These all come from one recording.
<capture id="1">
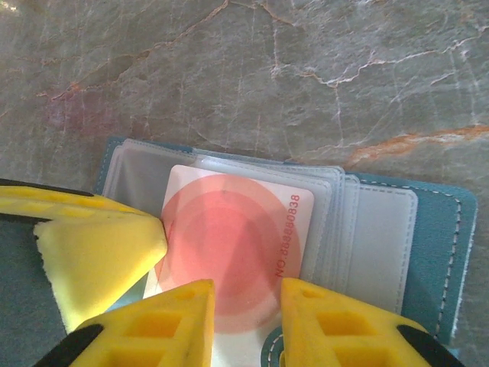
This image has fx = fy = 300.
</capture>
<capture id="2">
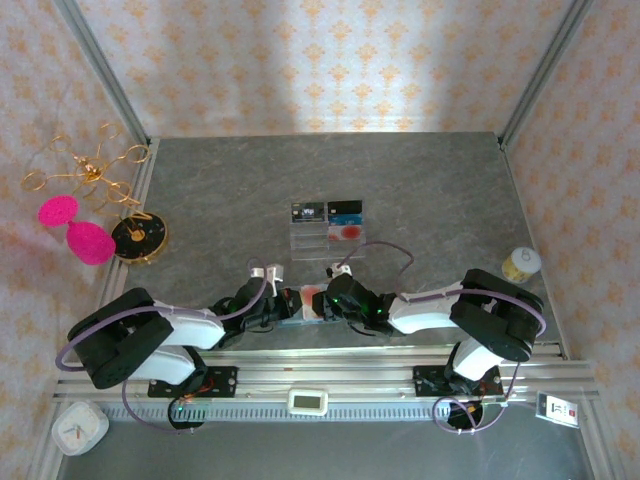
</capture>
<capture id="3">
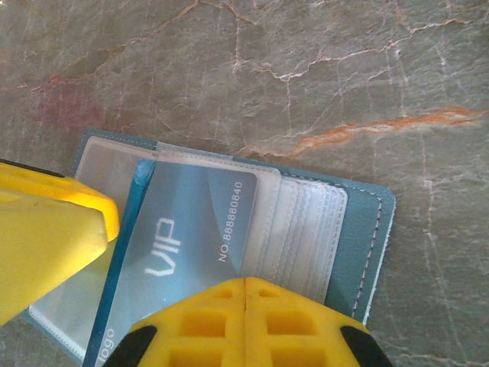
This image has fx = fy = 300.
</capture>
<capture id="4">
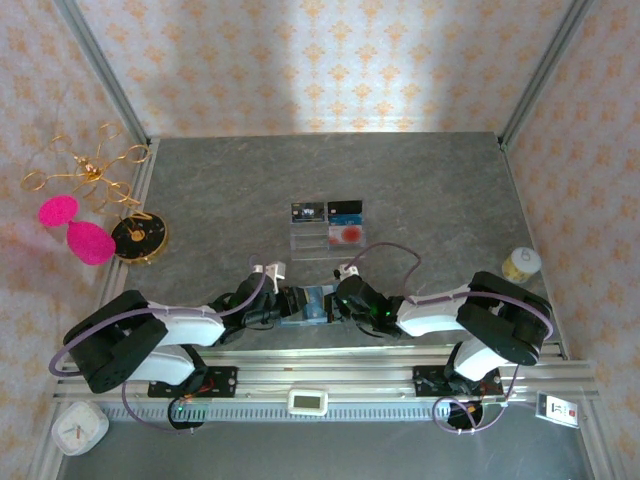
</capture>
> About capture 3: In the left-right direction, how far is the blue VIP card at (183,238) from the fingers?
2.3 cm left, roughly.
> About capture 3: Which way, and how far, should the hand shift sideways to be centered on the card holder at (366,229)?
I'd say 3.5 cm right.
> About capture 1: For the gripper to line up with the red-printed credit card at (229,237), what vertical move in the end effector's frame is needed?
Just 0.7 cm up.
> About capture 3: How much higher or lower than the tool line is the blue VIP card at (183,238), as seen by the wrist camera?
Moving 0.8 cm up aligns it.
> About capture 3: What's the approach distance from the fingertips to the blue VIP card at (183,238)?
1.8 cm in the pointing direction.
